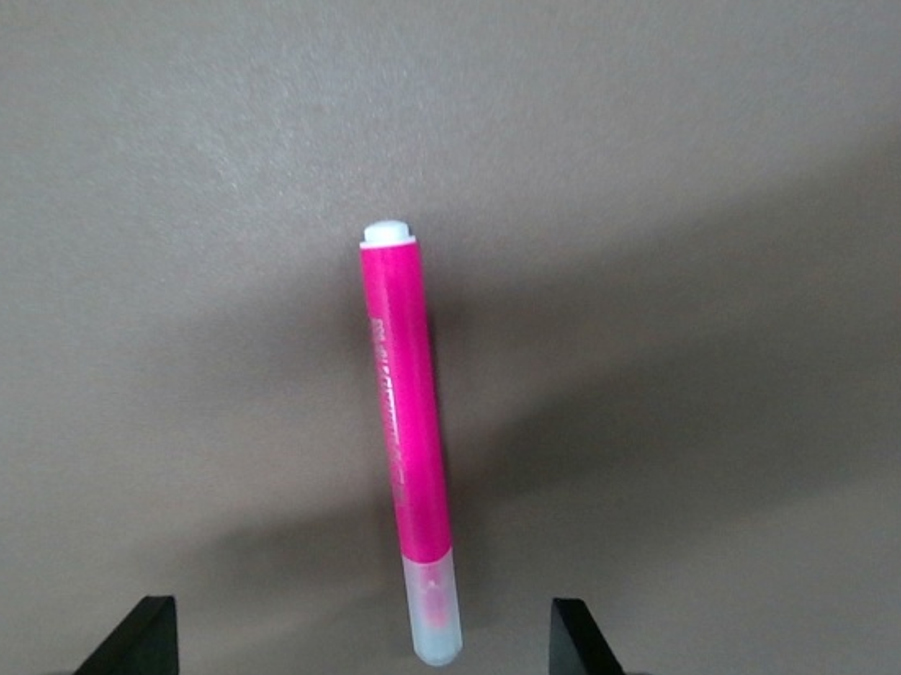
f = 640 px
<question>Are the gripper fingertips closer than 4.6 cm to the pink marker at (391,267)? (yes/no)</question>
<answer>no</answer>
